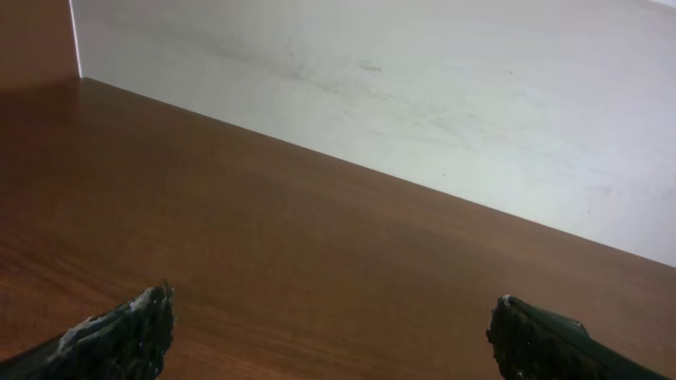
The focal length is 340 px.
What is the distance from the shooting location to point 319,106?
1.959 feet

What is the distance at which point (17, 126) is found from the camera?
0.447 m

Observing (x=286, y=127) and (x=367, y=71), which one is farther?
(x=286, y=127)

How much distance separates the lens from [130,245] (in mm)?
327

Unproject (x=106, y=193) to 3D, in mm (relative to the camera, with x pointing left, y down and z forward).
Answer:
(260, 4, 381)

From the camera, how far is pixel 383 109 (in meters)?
0.582

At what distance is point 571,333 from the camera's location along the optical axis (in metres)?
0.072

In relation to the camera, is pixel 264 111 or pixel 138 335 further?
pixel 264 111

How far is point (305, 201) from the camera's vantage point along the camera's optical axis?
1.580ft

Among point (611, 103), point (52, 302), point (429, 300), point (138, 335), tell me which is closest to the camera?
point (138, 335)

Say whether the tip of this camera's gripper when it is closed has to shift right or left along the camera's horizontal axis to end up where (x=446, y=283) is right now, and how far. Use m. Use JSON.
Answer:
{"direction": "right", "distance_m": 0.129}

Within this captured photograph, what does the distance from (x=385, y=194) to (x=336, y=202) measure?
100 millimetres

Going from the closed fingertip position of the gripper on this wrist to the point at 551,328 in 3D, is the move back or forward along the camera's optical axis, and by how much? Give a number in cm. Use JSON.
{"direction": "back", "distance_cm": 2.1}

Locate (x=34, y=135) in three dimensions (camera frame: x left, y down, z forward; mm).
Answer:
(393, -71, 438)

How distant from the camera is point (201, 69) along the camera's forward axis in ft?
1.963

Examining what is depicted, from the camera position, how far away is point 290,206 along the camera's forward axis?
46.1 centimetres

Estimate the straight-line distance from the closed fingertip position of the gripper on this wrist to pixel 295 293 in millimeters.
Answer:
249

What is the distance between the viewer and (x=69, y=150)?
43.2cm

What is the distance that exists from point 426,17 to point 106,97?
1.803 ft

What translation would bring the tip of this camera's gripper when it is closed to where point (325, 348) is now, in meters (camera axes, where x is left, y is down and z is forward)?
(0.010, 0.100, 0.194)

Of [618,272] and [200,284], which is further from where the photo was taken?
[618,272]

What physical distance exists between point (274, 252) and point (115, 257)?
14.8 centimetres

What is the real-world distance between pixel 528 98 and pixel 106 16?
0.717 meters

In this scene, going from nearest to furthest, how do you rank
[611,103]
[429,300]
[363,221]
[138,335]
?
[138,335] < [429,300] < [363,221] < [611,103]

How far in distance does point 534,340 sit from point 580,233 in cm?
67.8

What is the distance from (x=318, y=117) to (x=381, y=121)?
0.111m

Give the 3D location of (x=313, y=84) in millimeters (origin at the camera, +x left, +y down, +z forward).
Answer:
(43, -179, 582)
